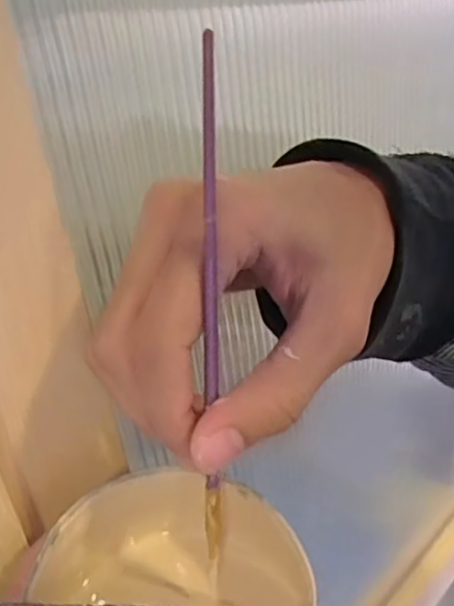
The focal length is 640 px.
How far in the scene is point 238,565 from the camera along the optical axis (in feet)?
0.72

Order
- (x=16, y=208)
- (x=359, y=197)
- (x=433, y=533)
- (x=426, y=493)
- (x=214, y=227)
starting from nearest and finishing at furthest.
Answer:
1. (x=214, y=227)
2. (x=16, y=208)
3. (x=359, y=197)
4. (x=433, y=533)
5. (x=426, y=493)

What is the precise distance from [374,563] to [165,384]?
65.4cm

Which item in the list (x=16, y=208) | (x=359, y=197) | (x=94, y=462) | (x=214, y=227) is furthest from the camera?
(x=94, y=462)

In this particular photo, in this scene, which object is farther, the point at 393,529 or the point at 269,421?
the point at 393,529

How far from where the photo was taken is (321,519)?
73.8 centimetres

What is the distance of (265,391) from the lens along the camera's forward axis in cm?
18.1

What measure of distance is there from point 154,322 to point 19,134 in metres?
0.07

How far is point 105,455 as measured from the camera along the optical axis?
249mm

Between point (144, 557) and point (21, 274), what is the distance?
11.0 cm

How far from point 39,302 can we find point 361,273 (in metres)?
0.11

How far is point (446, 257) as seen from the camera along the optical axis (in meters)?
0.25

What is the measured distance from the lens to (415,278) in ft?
0.79

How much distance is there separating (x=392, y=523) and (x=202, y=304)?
64.7cm

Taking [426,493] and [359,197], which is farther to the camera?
[426,493]

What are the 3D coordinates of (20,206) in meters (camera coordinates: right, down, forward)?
(-0.064, -0.030, 0.197)

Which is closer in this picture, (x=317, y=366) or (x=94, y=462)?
(x=317, y=366)

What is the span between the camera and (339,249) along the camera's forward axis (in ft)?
0.65

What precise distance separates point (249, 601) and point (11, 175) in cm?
15.6

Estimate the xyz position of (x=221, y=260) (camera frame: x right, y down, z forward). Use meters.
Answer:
(-0.002, -0.012, 0.177)

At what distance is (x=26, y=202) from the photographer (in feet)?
0.65

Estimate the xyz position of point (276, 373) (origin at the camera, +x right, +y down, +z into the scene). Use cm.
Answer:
(1.4, 2.0, 18.5)

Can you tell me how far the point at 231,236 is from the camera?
0.584 feet
